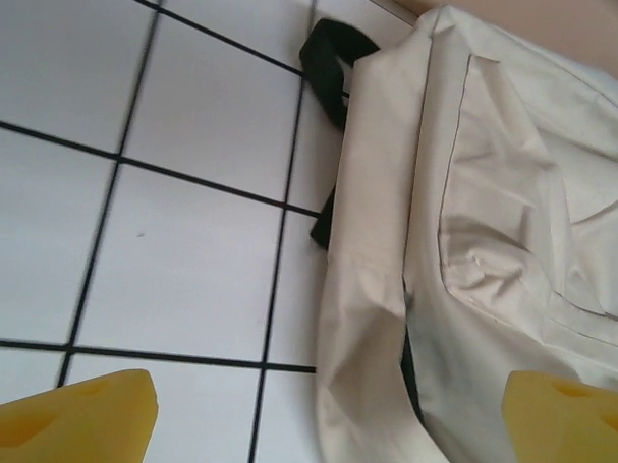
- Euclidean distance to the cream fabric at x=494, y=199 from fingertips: 21.2 cm.
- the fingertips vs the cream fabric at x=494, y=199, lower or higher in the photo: Lower.
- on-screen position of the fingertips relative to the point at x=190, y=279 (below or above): Below.
